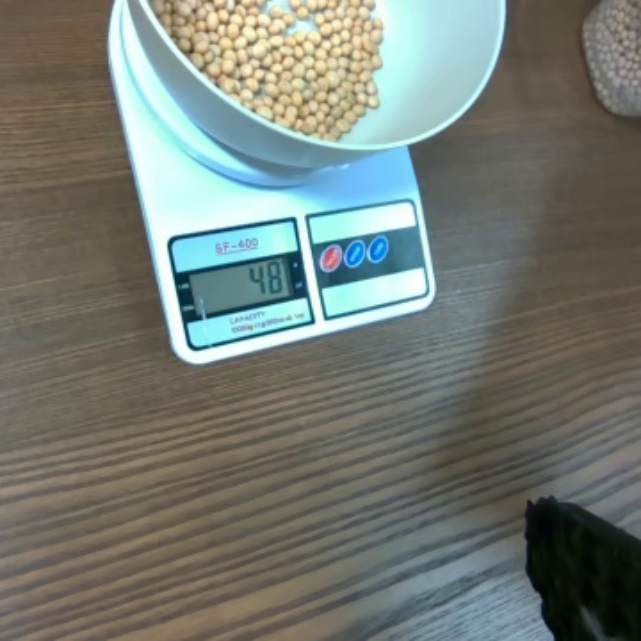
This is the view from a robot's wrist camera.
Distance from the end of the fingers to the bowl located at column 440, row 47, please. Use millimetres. 259 millimetres in a straight line.
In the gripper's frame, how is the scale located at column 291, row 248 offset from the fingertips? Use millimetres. It's 8 millimetres to the right, 24 millimetres down and 210 millimetres forward.
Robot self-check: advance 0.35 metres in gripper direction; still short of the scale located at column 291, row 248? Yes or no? no
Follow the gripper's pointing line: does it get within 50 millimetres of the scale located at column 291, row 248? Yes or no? yes
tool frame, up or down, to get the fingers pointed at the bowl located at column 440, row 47 For pointing at the bowl located at column 440, row 47, the required vertical shift in gripper coordinates is up.
